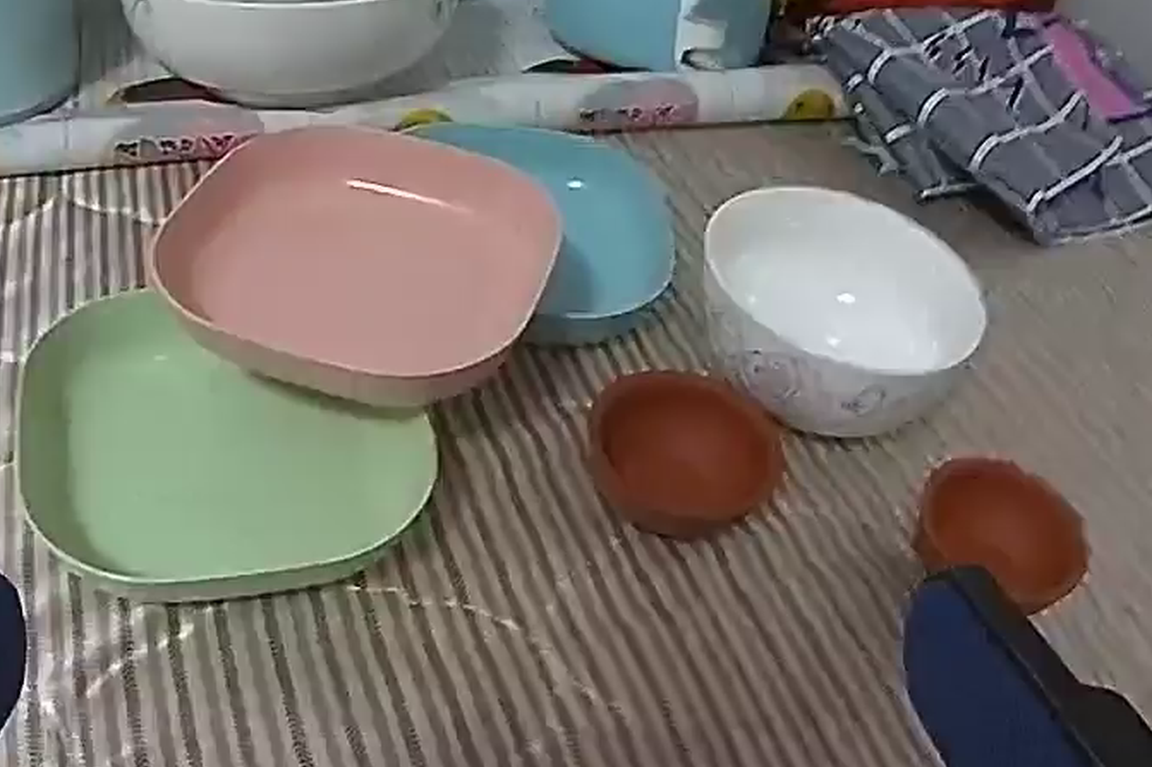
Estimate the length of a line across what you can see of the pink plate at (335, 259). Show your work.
Physical size ≈ 14.4 cm
Edge pixels: (175, 211), (532, 310)
Apparent size = sqrt((532 - 175)^2 + (310 - 211)^2) = 370 px
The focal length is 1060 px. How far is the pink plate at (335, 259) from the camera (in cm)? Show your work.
Distance from the camera = focal length * physical size / apparent size = 1060 * 14.4 / 370 = 41.3 cm
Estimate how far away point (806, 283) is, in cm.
45.4
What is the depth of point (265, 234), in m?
0.422
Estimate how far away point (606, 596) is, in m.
0.344
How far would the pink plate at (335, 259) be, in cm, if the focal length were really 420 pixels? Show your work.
Distance from the camera = focal length * physical size / apparent size = 420 * 14.4 / 370 = 16.3 cm
